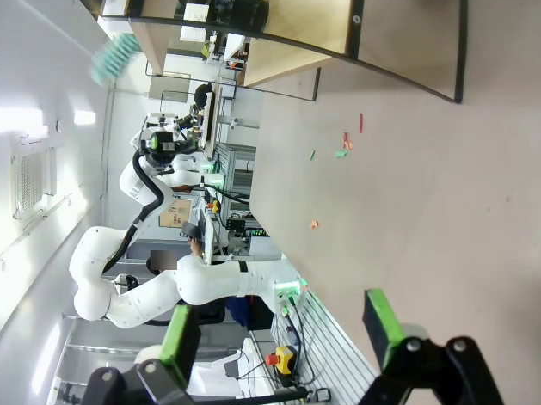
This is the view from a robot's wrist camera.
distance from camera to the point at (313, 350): 32 inches
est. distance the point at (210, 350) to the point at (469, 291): 130 inches
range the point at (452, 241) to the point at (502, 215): 3 inches
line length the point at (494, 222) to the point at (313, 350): 27 inches
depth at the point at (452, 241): 12 inches
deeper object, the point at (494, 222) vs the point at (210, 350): the point at (210, 350)
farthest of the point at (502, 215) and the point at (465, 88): the point at (465, 88)
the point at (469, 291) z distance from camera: 11 inches
